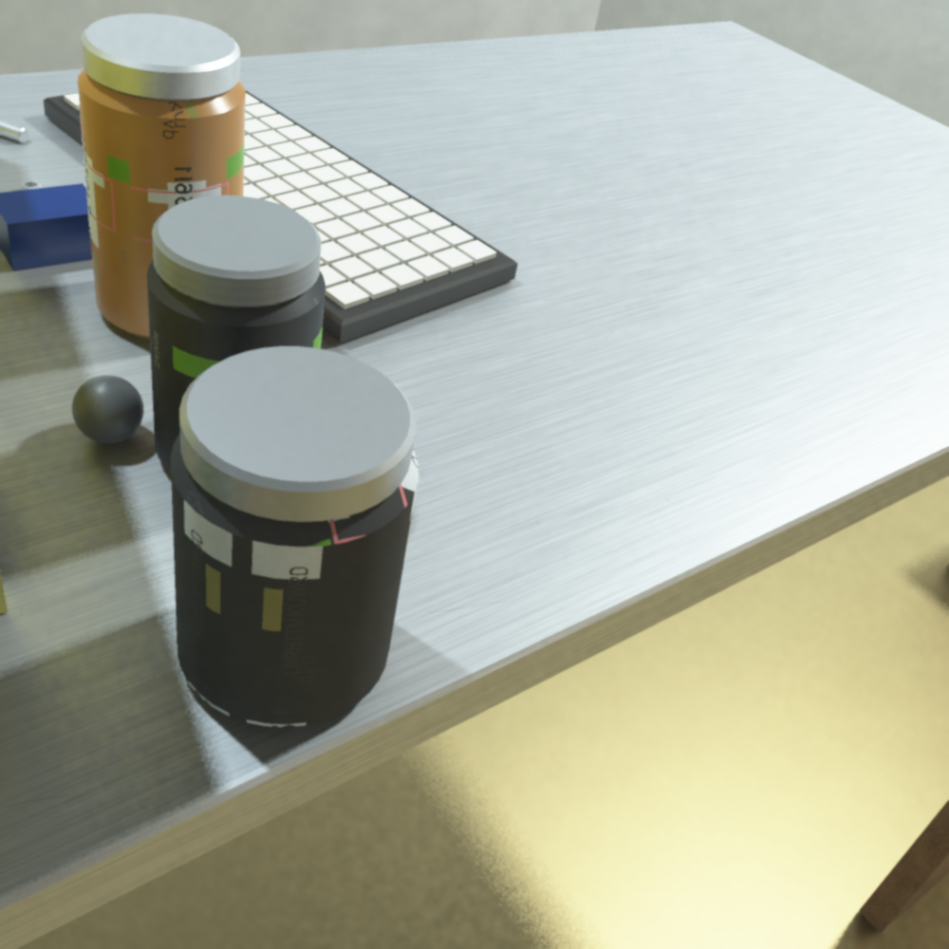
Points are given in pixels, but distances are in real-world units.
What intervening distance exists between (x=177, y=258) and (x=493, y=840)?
3.148 feet

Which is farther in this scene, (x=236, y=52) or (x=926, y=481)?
(x=926, y=481)

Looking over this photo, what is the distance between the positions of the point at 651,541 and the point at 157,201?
261 millimetres

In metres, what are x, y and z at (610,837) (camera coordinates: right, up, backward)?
(0.158, -0.421, -1.208)

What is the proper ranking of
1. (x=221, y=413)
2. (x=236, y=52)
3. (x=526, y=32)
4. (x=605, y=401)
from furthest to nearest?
1. (x=526, y=32)
2. (x=605, y=401)
3. (x=236, y=52)
4. (x=221, y=413)

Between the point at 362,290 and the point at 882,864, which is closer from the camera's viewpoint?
the point at 362,290

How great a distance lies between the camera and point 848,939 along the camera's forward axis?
116.0 cm

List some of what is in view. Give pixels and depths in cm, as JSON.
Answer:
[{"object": "block", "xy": [45, 227], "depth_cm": 52.7}]

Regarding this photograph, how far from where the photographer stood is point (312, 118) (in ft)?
2.42

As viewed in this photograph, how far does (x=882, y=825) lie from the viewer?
1282mm

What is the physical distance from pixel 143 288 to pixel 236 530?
23.3 cm

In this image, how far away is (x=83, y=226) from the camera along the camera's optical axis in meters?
0.54

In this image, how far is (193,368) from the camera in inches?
15.26

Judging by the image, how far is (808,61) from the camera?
40.98 inches

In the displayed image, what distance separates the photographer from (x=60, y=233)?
0.53 m

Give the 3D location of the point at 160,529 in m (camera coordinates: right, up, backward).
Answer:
(-0.124, -0.022, -0.412)

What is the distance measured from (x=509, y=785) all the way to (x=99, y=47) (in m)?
1.00

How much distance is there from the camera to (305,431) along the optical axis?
0.979 ft
